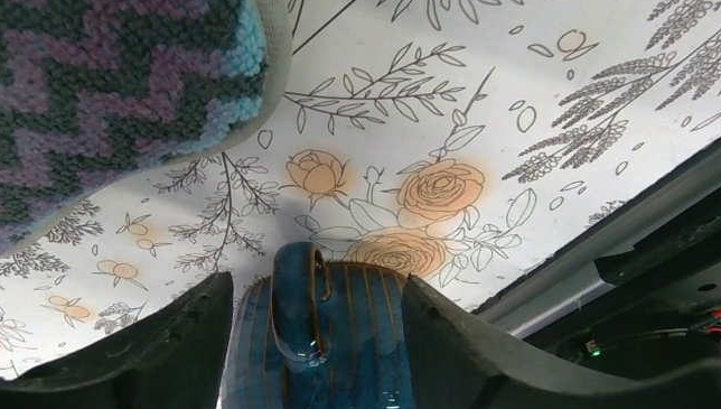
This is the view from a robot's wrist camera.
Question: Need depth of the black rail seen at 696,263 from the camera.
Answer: 197 millimeters.

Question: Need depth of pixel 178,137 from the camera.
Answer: 105 millimeters.

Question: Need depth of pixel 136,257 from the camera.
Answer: 173 millimeters.

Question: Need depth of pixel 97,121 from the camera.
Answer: 97 millimeters.

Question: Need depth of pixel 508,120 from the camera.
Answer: 132 millimeters.

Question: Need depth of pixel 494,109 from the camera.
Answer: 128 millimeters.

